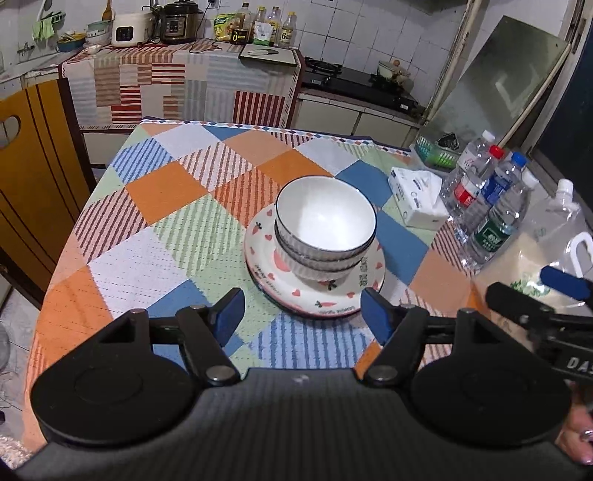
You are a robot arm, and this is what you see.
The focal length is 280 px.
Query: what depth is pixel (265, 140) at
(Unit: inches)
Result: 25.0 in
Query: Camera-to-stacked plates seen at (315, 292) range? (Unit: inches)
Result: 14.1 in
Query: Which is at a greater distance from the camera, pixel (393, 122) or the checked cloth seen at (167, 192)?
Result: Pixel (393, 122)
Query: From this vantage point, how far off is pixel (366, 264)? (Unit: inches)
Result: 15.8 in
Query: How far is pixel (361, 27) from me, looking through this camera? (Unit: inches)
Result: 53.8 in
